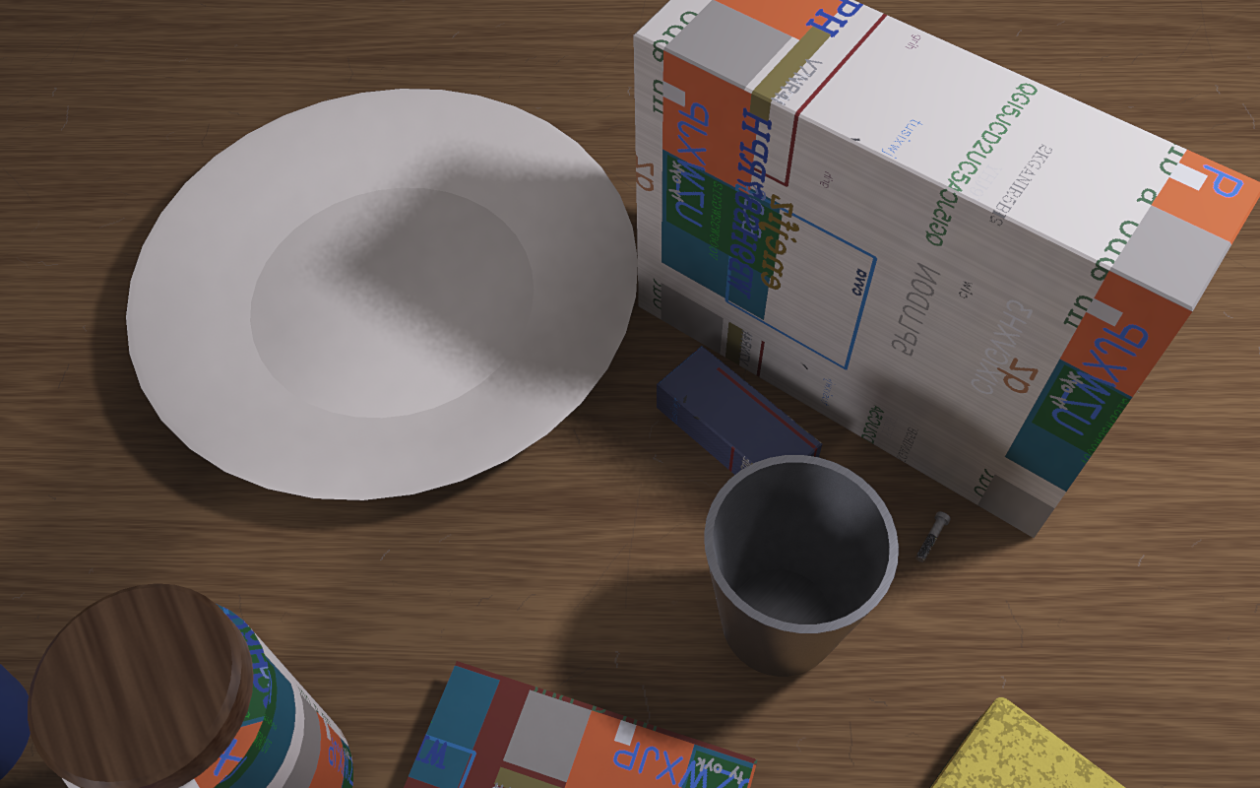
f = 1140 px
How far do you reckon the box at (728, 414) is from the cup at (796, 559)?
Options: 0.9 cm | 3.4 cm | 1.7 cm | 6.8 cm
6.8 cm
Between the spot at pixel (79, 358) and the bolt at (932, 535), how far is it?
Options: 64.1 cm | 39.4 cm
39.4 cm
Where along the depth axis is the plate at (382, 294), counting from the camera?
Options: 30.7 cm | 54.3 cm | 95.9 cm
54.3 cm
